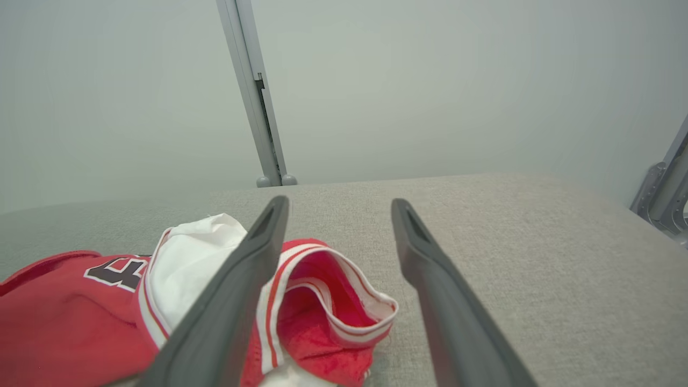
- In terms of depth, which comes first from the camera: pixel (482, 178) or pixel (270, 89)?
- Pixel (482, 178).
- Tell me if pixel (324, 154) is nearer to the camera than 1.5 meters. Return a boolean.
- True
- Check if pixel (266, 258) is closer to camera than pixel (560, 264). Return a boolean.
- True
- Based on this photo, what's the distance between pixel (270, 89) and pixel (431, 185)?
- Approximately 0.420 meters.
